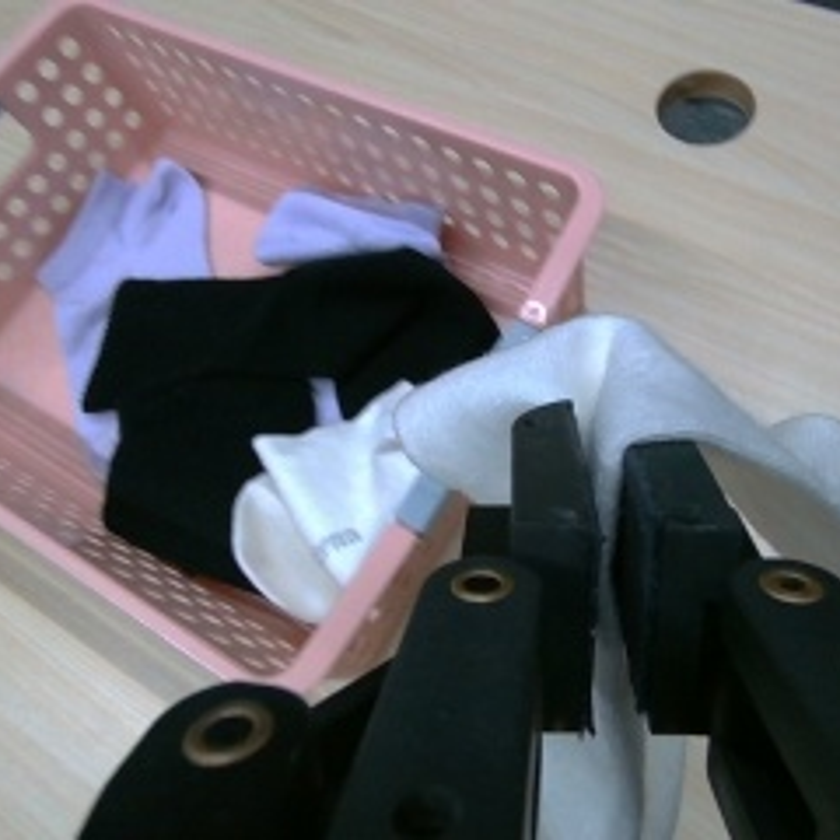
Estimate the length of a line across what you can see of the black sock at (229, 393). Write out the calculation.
True span ~ 15.7 cm
Edges: (102, 523), (368, 253)
Span in pixels = sqrt((368 - 102)**2 + (523 - 253)**2) = 379 px
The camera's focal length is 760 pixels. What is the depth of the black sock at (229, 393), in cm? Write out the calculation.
Distance from the camera = focal length * true span / span in pixels = 760 * 15.7 / 379 = 31.5 cm
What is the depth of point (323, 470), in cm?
28.7
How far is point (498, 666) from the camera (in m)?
0.061
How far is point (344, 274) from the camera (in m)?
0.336
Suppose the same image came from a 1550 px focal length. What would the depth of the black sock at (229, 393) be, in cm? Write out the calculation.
Distance from the camera = focal length * true span / span in pixels = 1550 * 15.7 / 379 = 64.2 cm
